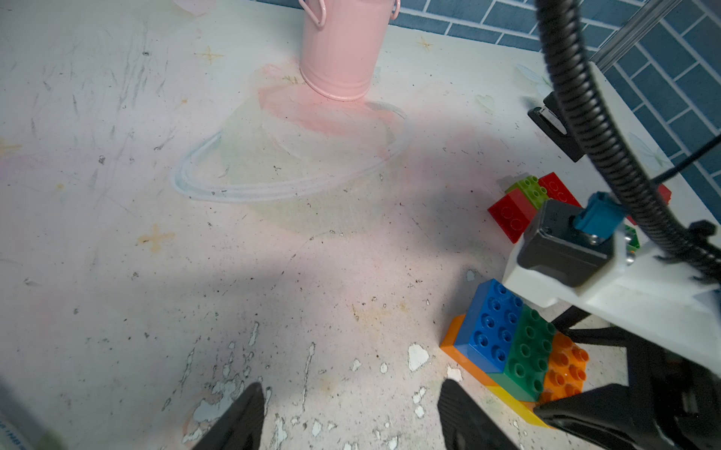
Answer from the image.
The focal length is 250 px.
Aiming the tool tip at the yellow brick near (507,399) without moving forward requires 128mm right and 116mm down.
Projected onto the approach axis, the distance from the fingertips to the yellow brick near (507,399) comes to 68mm.
